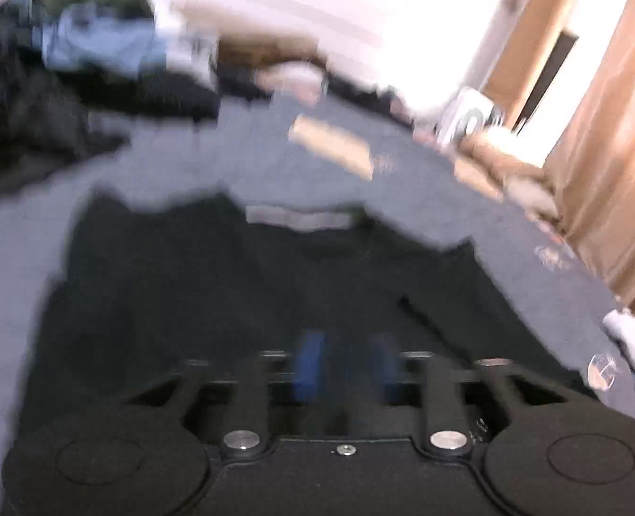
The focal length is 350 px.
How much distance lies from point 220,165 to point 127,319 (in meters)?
0.308

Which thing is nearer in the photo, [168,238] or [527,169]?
[168,238]

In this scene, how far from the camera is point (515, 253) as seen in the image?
0.599 m

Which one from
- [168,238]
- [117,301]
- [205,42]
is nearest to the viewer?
[117,301]

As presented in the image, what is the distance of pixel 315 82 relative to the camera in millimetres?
1236

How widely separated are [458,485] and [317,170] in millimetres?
567

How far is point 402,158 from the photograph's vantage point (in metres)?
0.868

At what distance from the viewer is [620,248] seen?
45.76 inches

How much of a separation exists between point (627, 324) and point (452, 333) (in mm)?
474

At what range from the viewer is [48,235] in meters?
0.230

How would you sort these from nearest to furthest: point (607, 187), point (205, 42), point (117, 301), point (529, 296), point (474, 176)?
point (117, 301), point (529, 296), point (205, 42), point (474, 176), point (607, 187)

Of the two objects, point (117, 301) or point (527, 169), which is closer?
point (117, 301)

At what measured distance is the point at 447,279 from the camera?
0.383 meters

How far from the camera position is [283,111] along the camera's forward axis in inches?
32.82

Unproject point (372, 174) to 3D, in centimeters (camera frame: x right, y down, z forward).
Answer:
(10.7, -16.6, 67.9)

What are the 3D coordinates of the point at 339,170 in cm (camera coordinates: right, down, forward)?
(4.0, -15.9, 62.8)

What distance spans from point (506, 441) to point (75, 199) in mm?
359

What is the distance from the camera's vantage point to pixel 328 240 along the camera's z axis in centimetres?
37.0

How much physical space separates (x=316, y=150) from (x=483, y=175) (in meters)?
0.687

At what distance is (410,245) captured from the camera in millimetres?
402

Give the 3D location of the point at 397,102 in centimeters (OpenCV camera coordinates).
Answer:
(38.0, -76.3, 158.6)

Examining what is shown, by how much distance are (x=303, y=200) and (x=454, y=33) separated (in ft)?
5.982

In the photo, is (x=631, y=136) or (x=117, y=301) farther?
(x=631, y=136)
